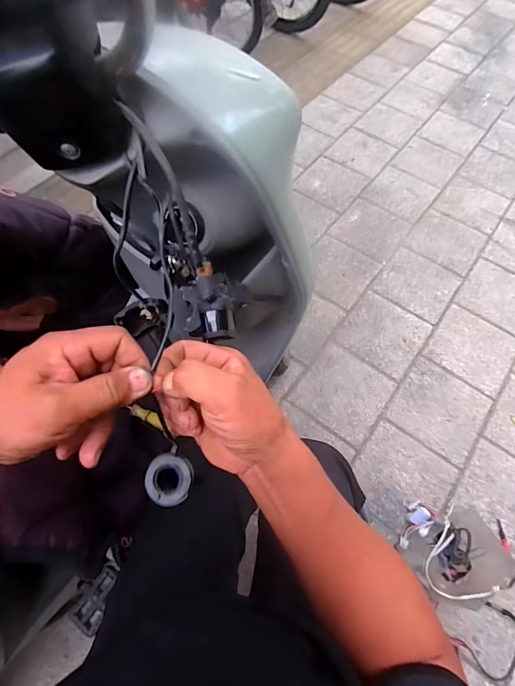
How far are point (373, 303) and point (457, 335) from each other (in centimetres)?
28.0

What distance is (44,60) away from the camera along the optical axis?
0.258 m

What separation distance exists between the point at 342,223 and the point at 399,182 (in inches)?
13.64

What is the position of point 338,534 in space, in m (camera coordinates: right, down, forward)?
(0.066, 0.156, 0.314)

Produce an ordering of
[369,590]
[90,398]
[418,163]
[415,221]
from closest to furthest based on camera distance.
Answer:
1. [90,398]
2. [369,590]
3. [415,221]
4. [418,163]

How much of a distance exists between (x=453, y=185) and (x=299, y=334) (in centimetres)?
95.4

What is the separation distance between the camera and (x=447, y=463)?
1036 millimetres

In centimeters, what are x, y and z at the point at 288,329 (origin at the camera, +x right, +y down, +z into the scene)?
(5.2, -2.3, 65.8)

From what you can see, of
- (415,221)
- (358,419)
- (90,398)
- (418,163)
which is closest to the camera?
(90,398)

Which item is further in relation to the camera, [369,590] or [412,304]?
[412,304]

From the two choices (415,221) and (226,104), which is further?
(415,221)

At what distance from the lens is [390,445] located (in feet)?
3.496

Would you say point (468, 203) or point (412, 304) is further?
point (468, 203)

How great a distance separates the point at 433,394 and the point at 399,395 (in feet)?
0.331

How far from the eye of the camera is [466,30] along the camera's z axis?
211.7 centimetres

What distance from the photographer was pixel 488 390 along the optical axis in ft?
3.741

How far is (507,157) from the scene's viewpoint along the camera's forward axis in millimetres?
1645

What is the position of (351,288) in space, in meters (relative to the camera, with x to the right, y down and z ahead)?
(0.317, -0.183, 1.293)

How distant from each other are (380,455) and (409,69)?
195.0cm

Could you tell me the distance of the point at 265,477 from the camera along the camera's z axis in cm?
31.9

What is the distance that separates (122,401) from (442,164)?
178.5 centimetres

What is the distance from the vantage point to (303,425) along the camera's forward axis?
1088 mm

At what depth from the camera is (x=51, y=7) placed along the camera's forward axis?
0.770 feet
